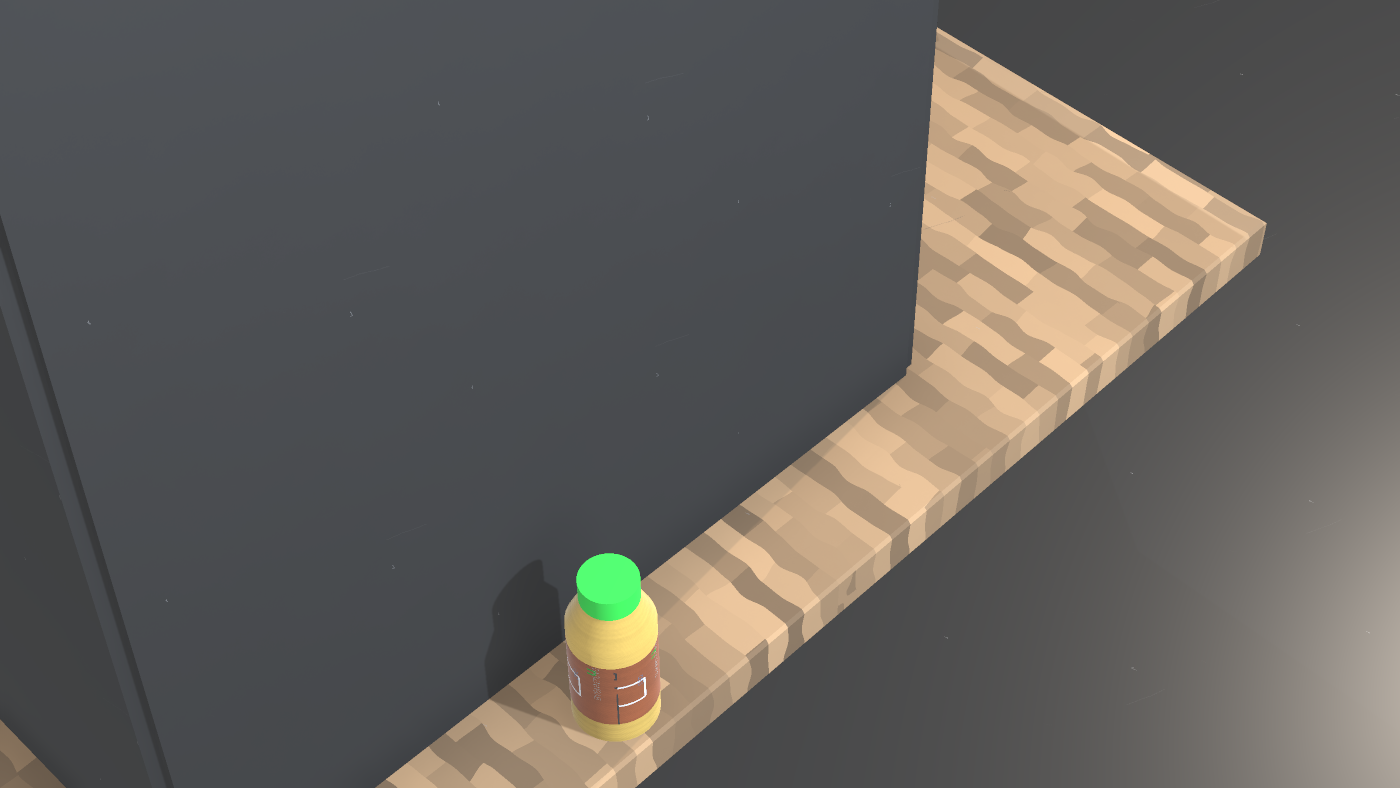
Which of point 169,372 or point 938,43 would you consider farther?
point 938,43

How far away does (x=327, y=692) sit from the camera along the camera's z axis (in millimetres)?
1150

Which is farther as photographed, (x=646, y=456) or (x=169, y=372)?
(x=646, y=456)

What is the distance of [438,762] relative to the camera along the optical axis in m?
1.24

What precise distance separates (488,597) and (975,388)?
332 millimetres

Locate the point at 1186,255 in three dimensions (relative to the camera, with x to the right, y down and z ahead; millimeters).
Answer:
(282, -80, 1464)

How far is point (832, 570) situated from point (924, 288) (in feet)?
0.70

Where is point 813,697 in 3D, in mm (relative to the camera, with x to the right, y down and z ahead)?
(98, 261, 2176)

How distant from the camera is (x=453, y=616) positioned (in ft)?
3.92

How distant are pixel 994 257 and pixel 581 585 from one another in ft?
1.31

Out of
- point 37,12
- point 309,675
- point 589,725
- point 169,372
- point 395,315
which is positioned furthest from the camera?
point 589,725

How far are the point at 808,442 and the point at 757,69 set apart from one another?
29.3cm

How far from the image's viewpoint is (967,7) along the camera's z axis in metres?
2.79

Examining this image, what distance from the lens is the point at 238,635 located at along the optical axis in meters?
1.07

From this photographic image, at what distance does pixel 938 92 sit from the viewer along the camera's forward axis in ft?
5.12

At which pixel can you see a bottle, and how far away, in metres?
(612, 651), 1.190 metres

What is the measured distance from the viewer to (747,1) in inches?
43.02

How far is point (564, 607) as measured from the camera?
1.27 m
